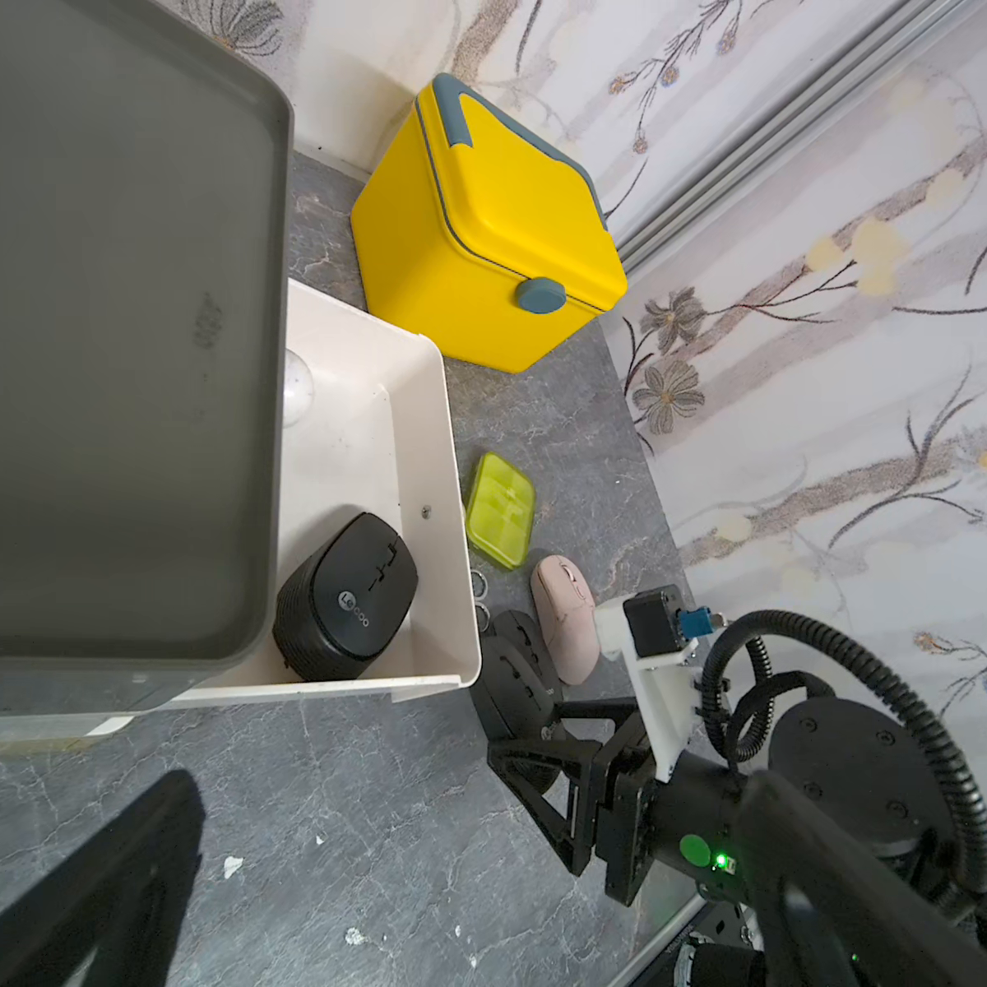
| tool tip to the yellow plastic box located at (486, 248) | 399 mm. |
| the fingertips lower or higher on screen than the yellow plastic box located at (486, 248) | Lower. |
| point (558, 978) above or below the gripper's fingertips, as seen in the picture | Below. |
